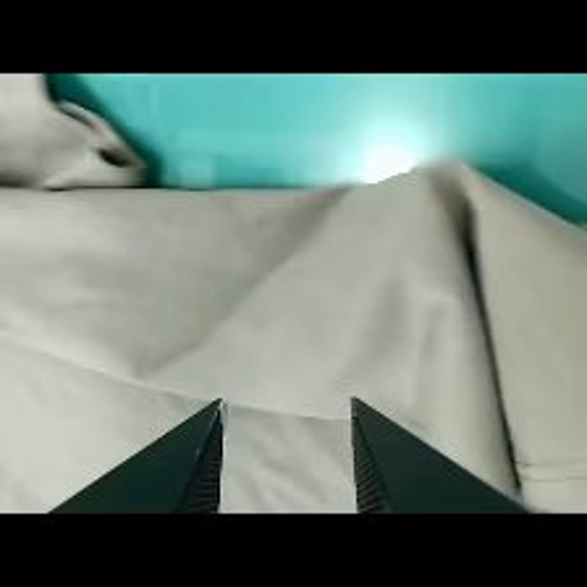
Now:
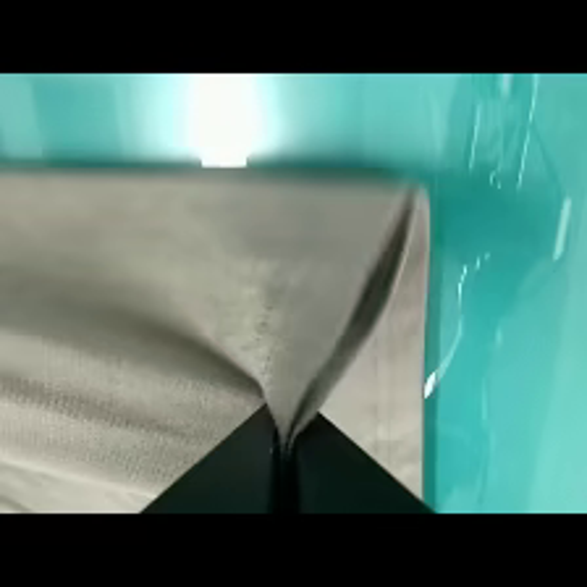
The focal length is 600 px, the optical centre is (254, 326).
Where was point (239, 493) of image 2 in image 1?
on the gripper
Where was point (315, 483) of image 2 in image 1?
on the gripper
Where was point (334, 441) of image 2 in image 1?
on the gripper
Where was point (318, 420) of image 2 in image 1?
on the gripper
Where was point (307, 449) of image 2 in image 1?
on the gripper
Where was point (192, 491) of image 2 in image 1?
on the gripper
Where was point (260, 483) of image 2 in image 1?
on the gripper
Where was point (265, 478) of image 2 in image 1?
on the gripper
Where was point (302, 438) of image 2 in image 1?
on the gripper
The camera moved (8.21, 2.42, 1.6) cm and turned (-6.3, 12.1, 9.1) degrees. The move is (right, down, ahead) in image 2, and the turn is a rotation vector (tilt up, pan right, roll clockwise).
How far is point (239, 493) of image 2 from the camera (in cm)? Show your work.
Match in image 1: it moves with the camera, so can't triangulate
Depth ≈ 11.0 cm
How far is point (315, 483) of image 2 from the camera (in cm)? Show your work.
Match in image 1: it moves with the camera, so can't triangulate
Depth ≈ 11.6 cm
